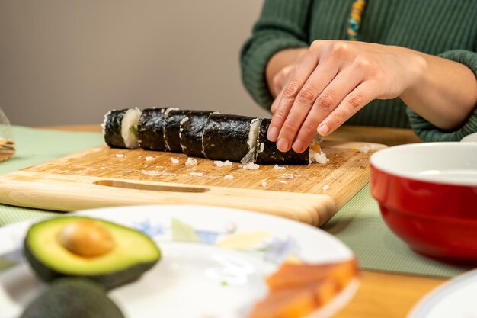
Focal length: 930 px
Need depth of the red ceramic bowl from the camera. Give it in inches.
26.4
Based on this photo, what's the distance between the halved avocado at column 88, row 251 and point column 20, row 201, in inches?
10.2
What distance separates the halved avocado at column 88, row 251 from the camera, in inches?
24.3
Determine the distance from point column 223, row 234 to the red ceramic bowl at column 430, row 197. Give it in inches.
5.9
